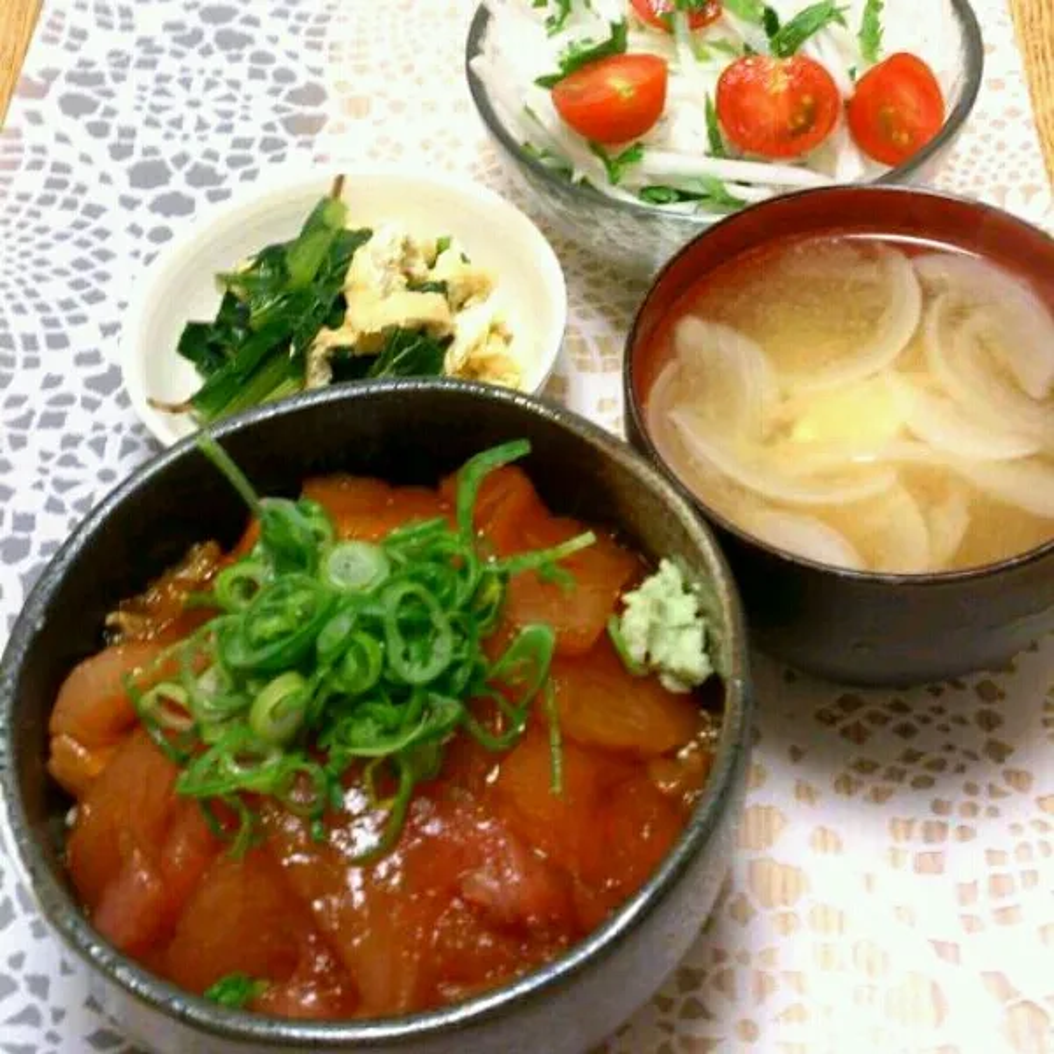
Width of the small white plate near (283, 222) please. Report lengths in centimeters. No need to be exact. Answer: 11
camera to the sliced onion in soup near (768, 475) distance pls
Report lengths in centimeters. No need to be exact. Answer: 48
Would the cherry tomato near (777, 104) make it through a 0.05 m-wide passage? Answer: yes
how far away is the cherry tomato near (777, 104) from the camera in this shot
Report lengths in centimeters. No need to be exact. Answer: 56
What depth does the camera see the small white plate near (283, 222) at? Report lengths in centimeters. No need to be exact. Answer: 58
